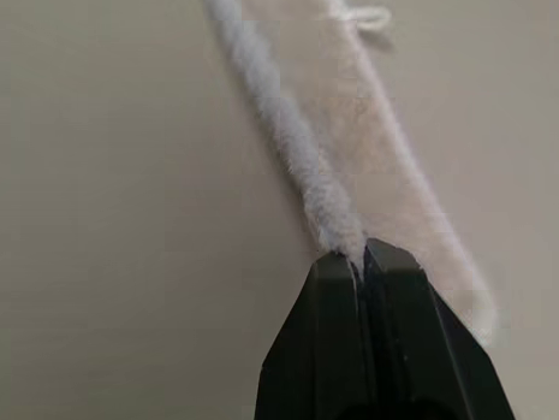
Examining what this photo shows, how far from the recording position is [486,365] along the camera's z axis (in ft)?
0.21

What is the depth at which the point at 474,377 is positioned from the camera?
0.06m

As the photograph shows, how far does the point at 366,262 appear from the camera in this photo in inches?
3.37

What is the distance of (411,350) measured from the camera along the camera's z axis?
0.06 m

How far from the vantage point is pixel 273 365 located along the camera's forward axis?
65 millimetres

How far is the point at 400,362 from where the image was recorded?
6.0cm

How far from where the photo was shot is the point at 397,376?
0.198 feet

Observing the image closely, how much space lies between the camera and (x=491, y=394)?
59mm

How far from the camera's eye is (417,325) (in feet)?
0.21
